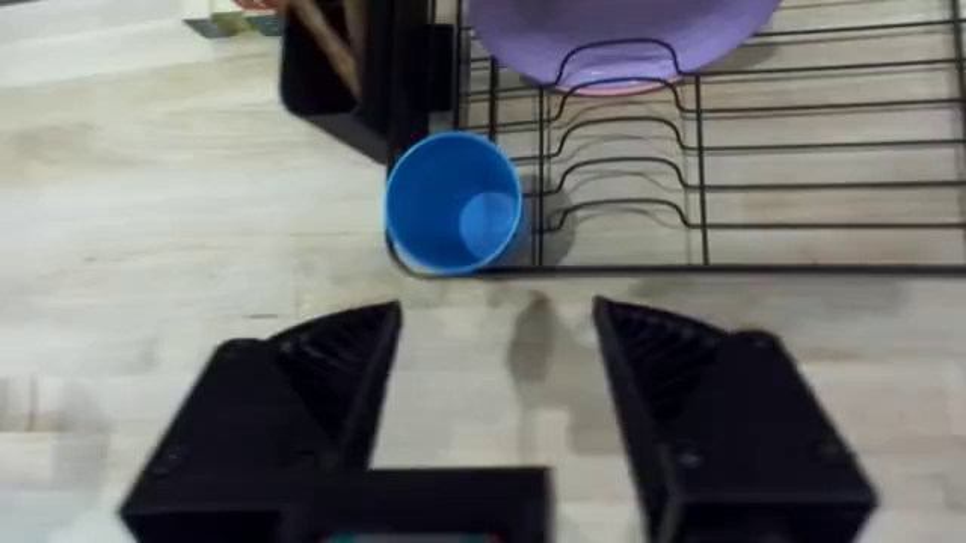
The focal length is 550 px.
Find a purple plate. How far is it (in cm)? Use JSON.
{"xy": [532, 30], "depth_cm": 36.4}
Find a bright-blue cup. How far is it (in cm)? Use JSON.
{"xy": [455, 195], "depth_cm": 37.4}
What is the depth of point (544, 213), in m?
0.407
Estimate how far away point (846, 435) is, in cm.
35.0
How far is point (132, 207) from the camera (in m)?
0.479
